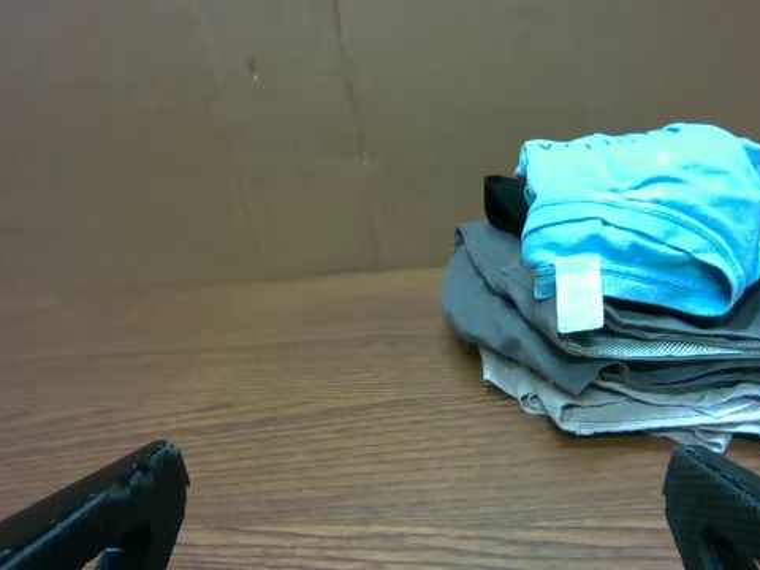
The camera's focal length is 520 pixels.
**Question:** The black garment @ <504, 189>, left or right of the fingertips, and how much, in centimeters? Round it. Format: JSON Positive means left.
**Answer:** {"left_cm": -7}

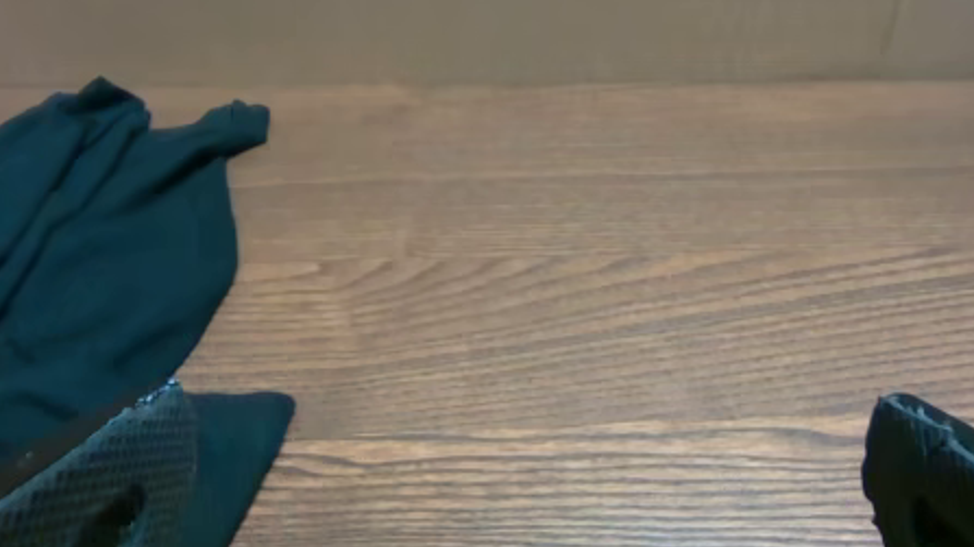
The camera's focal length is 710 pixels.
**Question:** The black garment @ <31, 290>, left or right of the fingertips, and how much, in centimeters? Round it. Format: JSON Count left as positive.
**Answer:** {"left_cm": 26}

